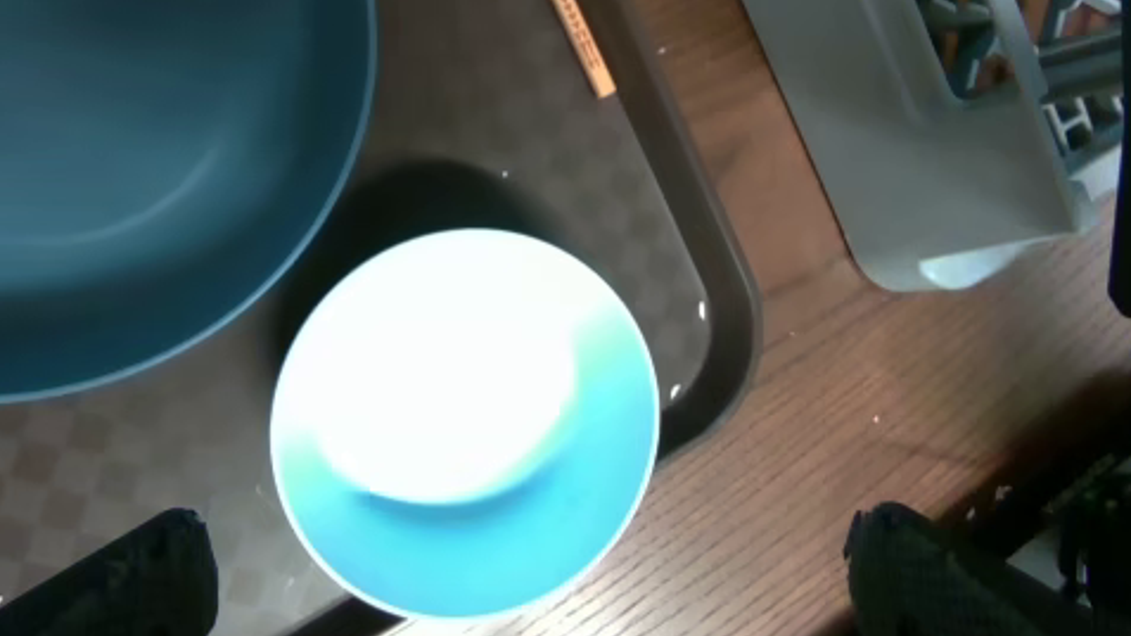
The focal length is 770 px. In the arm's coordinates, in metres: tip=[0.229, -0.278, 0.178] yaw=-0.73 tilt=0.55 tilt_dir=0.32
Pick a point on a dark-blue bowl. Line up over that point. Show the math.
Dark-blue bowl: at (72, 15)
Going straight down, the gripper lands at: (374, 377)
Offset right in the image ≈ -0.096 m
Offset up in the image ≈ 0.116 m
Image right, in the arm's axes = (cos(yaw), sin(yaw)) = (cos(-0.73), sin(-0.73)) = (0.745, -0.667)
Image up, in the arm's axes = (-sin(yaw), cos(yaw)) = (0.667, 0.745)
Move = offset right × image right + offset up × image up = -0.096 × (0.745, -0.667) + 0.116 × (0.667, 0.745) = (0.006, 0.150) m
Target = tip + move = (0.229, -0.278) + (0.006, 0.150) = (0.235, -0.128) m
Distance to move = √(0.006² + 0.150²) = 0.150 m
Lined up before the move (within 0.02 m)? 0.150 ≥ 0.02, so no
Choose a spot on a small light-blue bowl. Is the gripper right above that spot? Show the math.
Small light-blue bowl: at (435, 558)
Going straight down, the gripper lands at: (374, 377)
Offset right in the image ≈ 0.019 m
Offset up in the image ≈ -0.059 m
Image right, in the arm's axes = (cos(yaw), sin(yaw)) = (cos(-0.73), sin(-0.73)) = (0.745, -0.667)
Image up, in the arm's axes = (-sin(yaw), cos(yaw)) = (0.667, 0.745)
Move = offset right × image right + offset up × image up = 0.019 × (0.745, -0.667) + (-0.059) × (0.667, 0.745) = (-0.025, -0.057) m
Target = tip + move = (0.229, -0.278) + (-0.025, -0.057) = (0.204, -0.335) m
Distance to move = √((-0.025)² + (-0.057)²) = 0.062 m
Lined up (within 0.02 m)? 0.062 ≥ 0.02, so no
